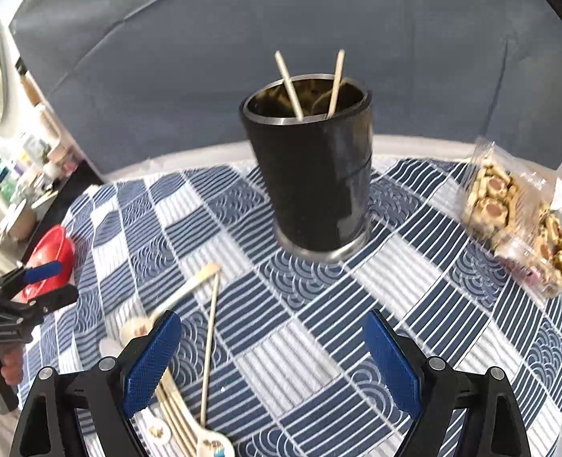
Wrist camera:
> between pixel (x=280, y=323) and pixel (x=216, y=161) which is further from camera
pixel (x=216, y=161)
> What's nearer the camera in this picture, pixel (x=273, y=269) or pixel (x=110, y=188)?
pixel (x=273, y=269)
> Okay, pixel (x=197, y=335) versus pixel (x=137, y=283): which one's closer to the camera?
pixel (x=197, y=335)
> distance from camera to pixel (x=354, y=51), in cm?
26.4
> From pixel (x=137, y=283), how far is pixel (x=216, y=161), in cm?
25.6
